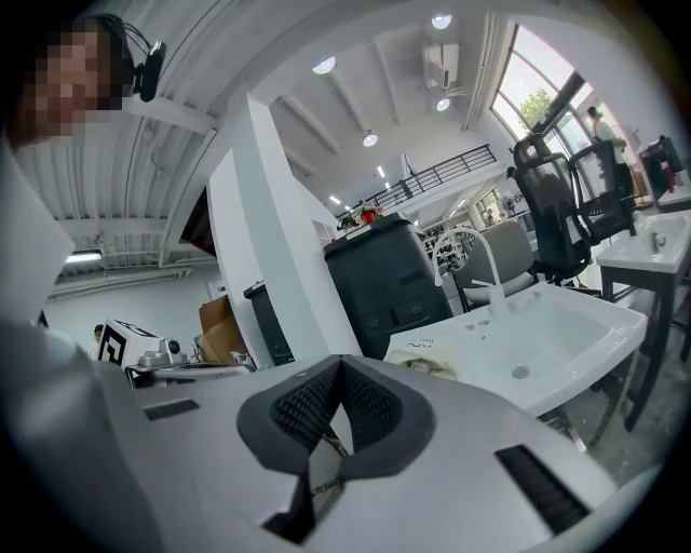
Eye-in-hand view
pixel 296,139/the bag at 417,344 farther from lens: pixel 296,139
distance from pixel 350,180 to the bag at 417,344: 21.7 feet
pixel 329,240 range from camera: 8.9 feet
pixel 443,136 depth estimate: 13.9 feet
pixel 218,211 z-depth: 4.4 feet
